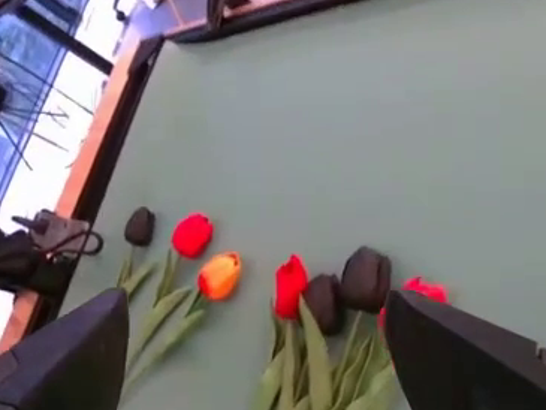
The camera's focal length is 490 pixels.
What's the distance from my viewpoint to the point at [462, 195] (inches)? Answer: around 13.9 inches
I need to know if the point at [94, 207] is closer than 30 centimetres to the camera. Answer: no
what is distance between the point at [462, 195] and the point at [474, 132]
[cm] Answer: around 4.9 centimetres
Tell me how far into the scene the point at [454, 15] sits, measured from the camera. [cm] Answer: around 42.2 centimetres
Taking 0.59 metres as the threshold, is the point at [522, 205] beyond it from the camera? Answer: no
